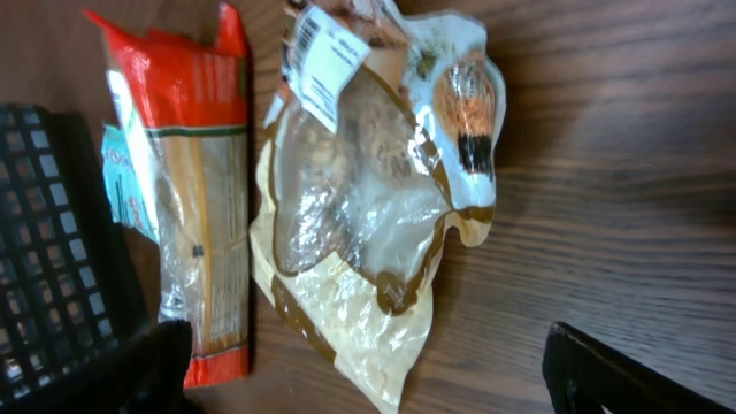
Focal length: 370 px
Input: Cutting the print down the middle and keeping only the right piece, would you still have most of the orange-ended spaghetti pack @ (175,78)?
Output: no
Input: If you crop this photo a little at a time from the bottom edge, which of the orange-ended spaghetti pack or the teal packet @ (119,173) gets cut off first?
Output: the teal packet
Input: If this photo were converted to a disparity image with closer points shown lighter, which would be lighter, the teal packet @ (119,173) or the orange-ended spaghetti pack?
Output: the orange-ended spaghetti pack
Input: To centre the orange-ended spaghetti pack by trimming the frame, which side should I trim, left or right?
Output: right
